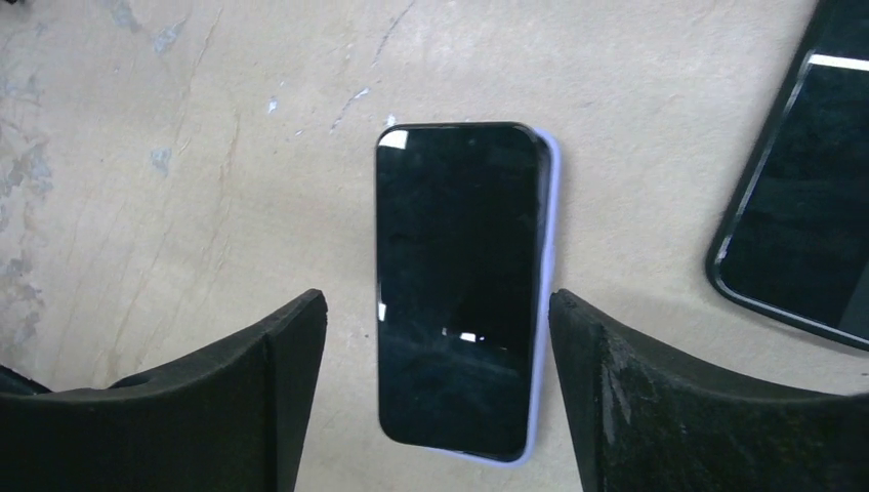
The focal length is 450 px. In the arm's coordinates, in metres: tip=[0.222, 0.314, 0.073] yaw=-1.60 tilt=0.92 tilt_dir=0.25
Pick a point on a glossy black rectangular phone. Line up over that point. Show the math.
Glossy black rectangular phone: at (456, 297)
Going straight down, the gripper lands at: (476, 285)
Offset right in the picture ≈ -0.010 m
Offset up in the picture ≈ -0.005 m
Picture right, in the arm's axes = (cos(yaw), sin(yaw)) = (cos(-1.60), sin(-1.60)) = (-0.029, -1.000)
Picture up, in the arm's axes = (-sin(yaw), cos(yaw)) = (1.000, -0.029)
Move = offset right × picture right + offset up × picture up = -0.010 × (-0.029, -1.000) + (-0.005) × (1.000, -0.029) = (-0.005, 0.010) m
New position = tip + move = (0.222, 0.314) + (-0.005, 0.010) = (0.217, 0.324) m
Length of the move = √((-0.005)² + 0.010²) = 0.011 m
Lined up to begin with (within 0.02 m)? 0.011 < 0.02, so yes
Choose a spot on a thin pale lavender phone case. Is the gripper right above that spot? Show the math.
Thin pale lavender phone case: at (551, 237)
Going straight down, the gripper lands at: (476, 285)
Offset right in the picture ≈ 0.031 m
Offset up in the picture ≈ 0.021 m
Picture right, in the arm's axes = (cos(yaw), sin(yaw)) = (cos(-1.60), sin(-1.60)) = (-0.029, -1.000)
Picture up, in the arm's axes = (-sin(yaw), cos(yaw)) = (1.000, -0.029)
Move = offset right × picture right + offset up × picture up = 0.031 × (-0.029, -1.000) + 0.021 × (1.000, -0.029) = (0.020, -0.032) m
New position = tip + move = (0.222, 0.314) + (0.020, -0.032) = (0.242, 0.282) m
Length of the move = √(0.020² + (-0.032)²) = 0.038 m
Lined up (within 0.02 m)? 0.038 ≥ 0.02, so no
